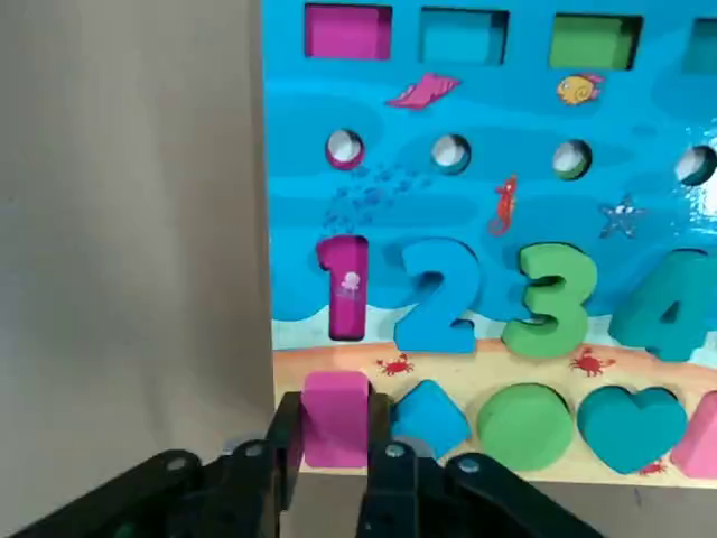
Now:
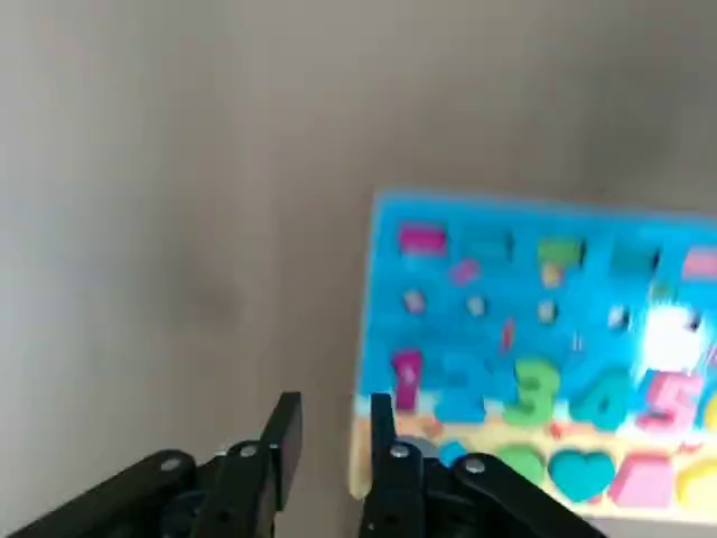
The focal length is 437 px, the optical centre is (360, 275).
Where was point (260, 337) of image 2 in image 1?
[89, 211]
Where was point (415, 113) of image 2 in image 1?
out of view
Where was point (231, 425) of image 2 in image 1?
[76, 358]
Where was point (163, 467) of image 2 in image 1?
on the gripper
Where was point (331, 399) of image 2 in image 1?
[218, 308]
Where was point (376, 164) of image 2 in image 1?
out of view
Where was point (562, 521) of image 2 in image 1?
on the gripper
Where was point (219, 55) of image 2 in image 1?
out of view
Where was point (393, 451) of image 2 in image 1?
on the gripper
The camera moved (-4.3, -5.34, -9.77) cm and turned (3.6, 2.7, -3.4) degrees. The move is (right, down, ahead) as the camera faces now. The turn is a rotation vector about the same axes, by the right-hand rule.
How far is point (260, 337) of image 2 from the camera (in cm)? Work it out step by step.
In image 1: (89, 211)
Lens distortion: small
Corrected for the turn = (89, 211) rotated by (-3.6, -2.7, 3.4) degrees = (66, 220)
Parallax in x = 66 - 260 = -194 px
Pixels from centre = 66 - 360 = -294 px
Depth = (focal length * move right - pixels from centre * move ahead) / parallax = (437 * (-4.3) - (-294) * (-9.77)) / (-194) = (-1879.1 - 2872.38) / (-194) = -4751.48 / (-194) = 24.5 cm
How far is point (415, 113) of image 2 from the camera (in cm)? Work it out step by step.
In image 1: out of view, so can't triangulate
Depth ≈ 21.1 cm
